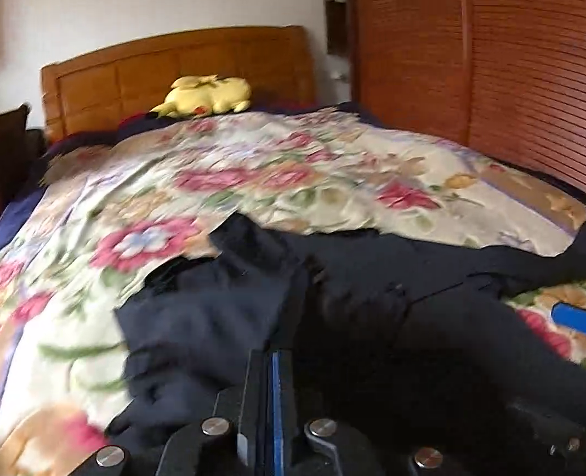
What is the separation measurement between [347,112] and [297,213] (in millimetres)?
1131

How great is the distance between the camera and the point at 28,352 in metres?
0.321

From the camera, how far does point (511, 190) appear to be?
2.163 feet

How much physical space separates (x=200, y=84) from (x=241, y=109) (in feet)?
0.777

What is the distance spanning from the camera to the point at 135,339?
12.69 inches

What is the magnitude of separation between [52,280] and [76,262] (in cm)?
5.7

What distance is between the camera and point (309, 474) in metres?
0.061

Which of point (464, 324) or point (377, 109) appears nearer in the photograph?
point (464, 324)

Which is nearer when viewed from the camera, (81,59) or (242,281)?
(242,281)

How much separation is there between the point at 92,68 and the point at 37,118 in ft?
1.350

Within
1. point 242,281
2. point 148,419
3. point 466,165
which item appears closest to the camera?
point 148,419

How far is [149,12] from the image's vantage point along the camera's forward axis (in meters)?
1.382

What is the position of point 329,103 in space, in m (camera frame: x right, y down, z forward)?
(0.234, -0.838, 1.991)

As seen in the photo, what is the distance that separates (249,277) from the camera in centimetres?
42.4

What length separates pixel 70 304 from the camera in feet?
1.349

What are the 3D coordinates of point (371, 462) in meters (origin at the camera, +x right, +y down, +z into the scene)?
(0.018, 0.047, 0.059)

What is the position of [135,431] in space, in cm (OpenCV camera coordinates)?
(-13.1, 15.9, 22.7)

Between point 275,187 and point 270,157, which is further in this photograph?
point 270,157

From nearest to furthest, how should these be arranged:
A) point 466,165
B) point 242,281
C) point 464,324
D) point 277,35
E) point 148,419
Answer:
1. point 148,419
2. point 464,324
3. point 242,281
4. point 466,165
5. point 277,35

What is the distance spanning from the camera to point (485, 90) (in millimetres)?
910

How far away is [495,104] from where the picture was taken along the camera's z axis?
0.889m

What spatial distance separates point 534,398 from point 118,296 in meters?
0.526

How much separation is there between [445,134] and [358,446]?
130.2 centimetres
